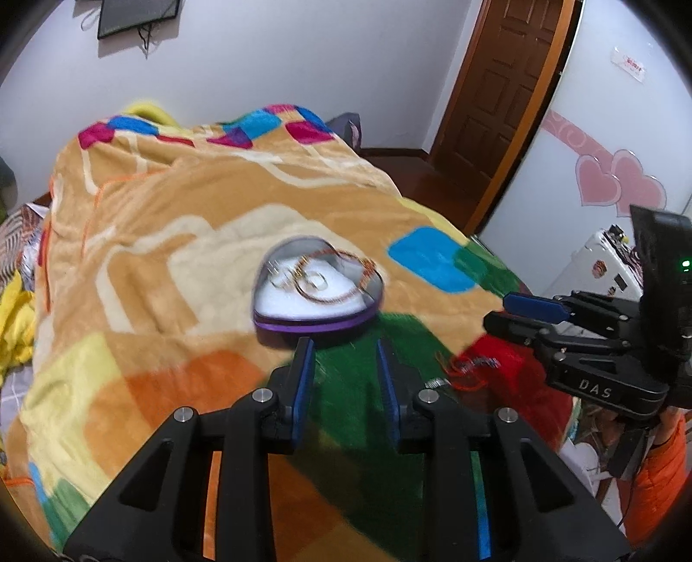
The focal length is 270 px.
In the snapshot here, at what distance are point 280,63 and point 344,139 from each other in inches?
22.56

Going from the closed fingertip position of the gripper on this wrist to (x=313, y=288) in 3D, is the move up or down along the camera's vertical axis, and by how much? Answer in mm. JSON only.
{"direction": "up", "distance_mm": 28}

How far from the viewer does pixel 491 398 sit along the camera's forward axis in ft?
0.582

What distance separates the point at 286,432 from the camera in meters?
0.066

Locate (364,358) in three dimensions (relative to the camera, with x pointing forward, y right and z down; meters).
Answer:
(0.191, 0.013, 0.059)

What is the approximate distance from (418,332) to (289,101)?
1499 mm

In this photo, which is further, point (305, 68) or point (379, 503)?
point (305, 68)

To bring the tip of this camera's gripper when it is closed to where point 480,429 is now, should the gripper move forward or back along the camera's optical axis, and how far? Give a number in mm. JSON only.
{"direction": "back", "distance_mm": 67}

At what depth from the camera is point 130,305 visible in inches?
6.63

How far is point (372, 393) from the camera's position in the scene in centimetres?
17.2

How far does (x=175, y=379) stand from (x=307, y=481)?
4.23 inches

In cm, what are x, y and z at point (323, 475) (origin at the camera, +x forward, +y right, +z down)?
(12.5, -1.4, 11.6)

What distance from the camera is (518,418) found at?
0.198ft

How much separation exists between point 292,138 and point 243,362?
0.614 meters

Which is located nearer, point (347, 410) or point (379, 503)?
point (379, 503)

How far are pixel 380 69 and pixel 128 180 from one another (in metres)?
1.615

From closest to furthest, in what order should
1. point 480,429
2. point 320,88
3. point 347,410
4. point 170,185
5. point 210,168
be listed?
point 480,429
point 347,410
point 170,185
point 210,168
point 320,88

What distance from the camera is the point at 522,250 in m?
1.001

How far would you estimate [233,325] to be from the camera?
0.192 metres

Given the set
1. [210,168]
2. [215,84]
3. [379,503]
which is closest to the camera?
[379,503]

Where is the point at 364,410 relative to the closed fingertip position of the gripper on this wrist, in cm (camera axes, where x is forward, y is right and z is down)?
(3.3, 1.2, 5.3)

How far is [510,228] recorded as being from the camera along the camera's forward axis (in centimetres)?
104.3

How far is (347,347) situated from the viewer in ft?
0.637

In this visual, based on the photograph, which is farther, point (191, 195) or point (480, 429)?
point (191, 195)

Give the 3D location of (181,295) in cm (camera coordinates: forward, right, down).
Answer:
(19.5, -14.1, 1.4)

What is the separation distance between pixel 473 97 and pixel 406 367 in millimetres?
2107

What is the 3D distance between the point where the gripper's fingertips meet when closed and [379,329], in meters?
0.082
